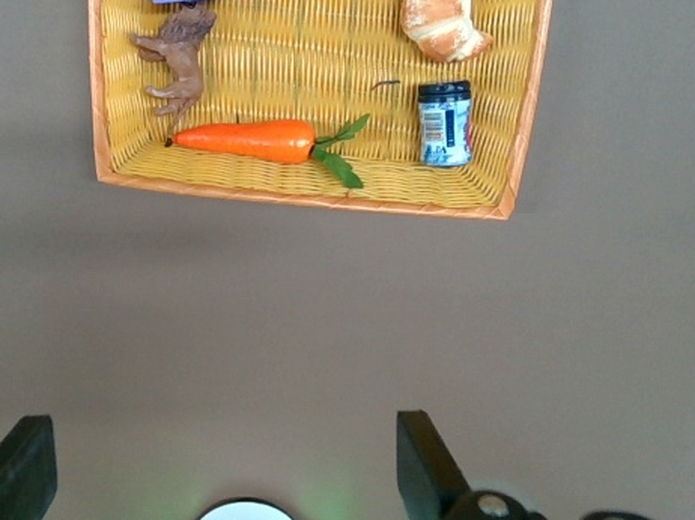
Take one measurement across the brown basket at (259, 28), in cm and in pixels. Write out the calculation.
Physical span ≈ 39.7 cm
Edges: (88, 13), (544, 54)
Span in pixels = sqrt((544 - 88)^2 + (54 - 13)^2) = 458 px
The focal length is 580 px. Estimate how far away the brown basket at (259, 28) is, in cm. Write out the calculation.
Depth = focal length * physical span / span in pixels = 580 * 39.7 / 458 = 50.3 cm
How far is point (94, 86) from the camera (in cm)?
51.4
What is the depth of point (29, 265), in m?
0.629
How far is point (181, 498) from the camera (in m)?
0.703
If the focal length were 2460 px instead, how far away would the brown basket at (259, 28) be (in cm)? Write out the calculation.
Depth = focal length * physical span / span in pixels = 2460 * 39.7 / 458 = 213.2 cm
